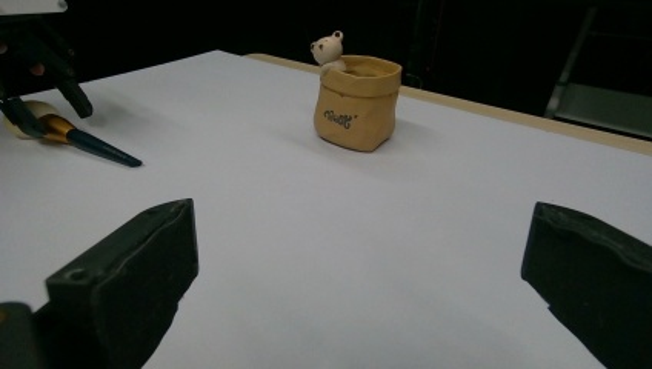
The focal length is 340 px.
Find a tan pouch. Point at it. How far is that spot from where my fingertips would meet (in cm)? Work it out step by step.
Where the fingertips would meet: at (352, 203), depth ≈ 11.2 cm
Tan pouch: at (359, 91), depth ≈ 30.2 cm
Forward = object depth - fingertip depth = 30.2 - 11.2 = 19.0 cm
Right of the fingertips ≈ 2.1 cm
Down from the fingertips ≈ -9.0 cm
Total distance = sqrt(forward^2 + right^2 + down^2) = sqrt(19.0^2 + 2.1^2 + (-9.0)^2) = 21.1 cm
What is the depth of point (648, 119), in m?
1.311
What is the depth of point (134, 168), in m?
0.317
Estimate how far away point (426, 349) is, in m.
0.171
